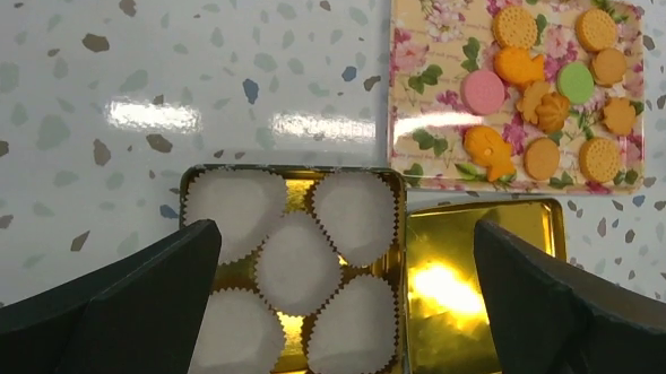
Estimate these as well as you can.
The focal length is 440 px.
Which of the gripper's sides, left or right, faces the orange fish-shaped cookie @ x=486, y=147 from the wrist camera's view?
Right.
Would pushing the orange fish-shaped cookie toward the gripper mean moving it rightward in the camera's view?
No.
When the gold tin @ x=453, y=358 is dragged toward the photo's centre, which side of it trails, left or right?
Right.
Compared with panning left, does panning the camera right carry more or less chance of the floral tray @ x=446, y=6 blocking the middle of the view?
More.
